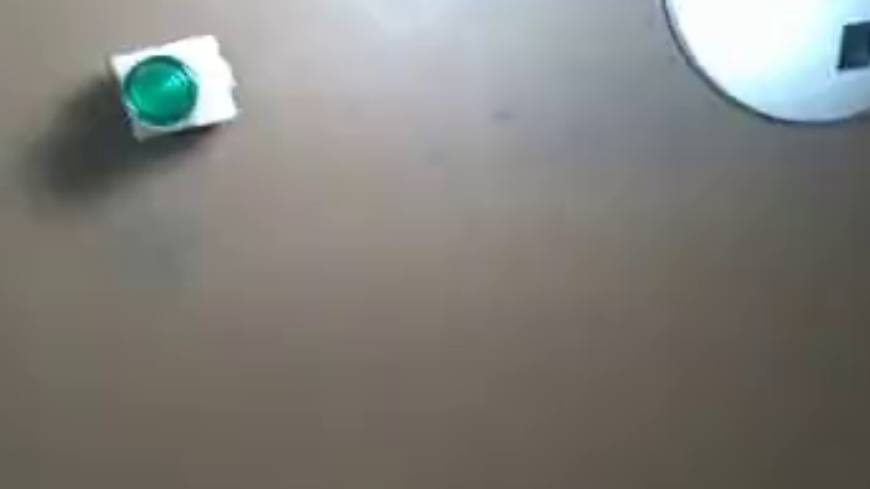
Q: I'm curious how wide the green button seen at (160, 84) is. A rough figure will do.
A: 2 centimeters
